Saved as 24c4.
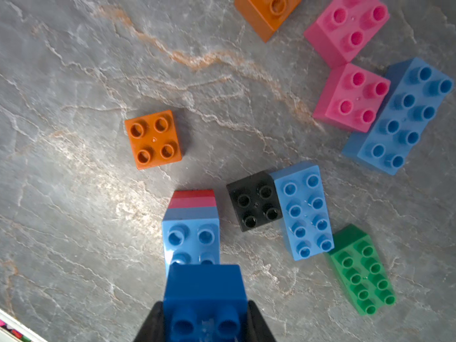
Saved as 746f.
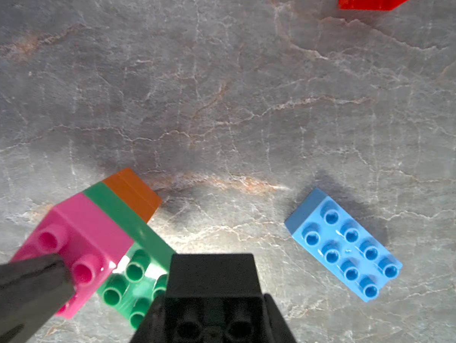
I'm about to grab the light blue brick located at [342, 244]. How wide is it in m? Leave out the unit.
0.030
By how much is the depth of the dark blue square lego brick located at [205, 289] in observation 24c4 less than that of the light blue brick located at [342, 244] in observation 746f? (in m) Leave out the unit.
0.067
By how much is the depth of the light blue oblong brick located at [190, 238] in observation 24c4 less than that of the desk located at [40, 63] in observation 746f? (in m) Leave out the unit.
0.036
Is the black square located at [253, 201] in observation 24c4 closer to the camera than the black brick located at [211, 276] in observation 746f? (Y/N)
N.
